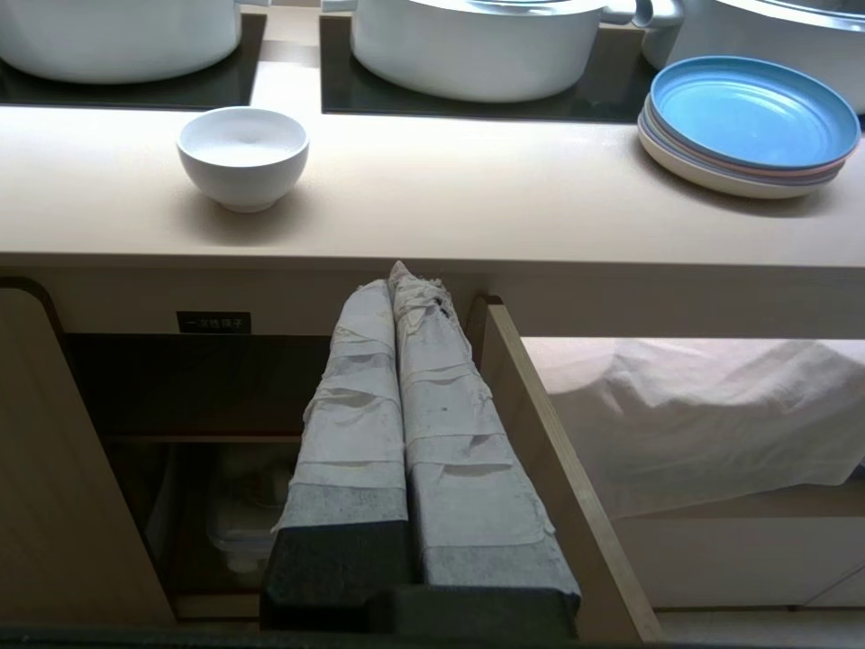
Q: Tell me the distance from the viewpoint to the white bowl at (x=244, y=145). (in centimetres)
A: Its depth is about 55.9 centimetres.
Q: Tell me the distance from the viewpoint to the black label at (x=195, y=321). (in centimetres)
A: Its depth is about 55.6 centimetres.
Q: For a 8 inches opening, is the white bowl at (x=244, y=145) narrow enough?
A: Yep.
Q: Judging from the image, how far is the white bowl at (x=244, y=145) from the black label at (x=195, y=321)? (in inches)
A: 6.9 inches or so.
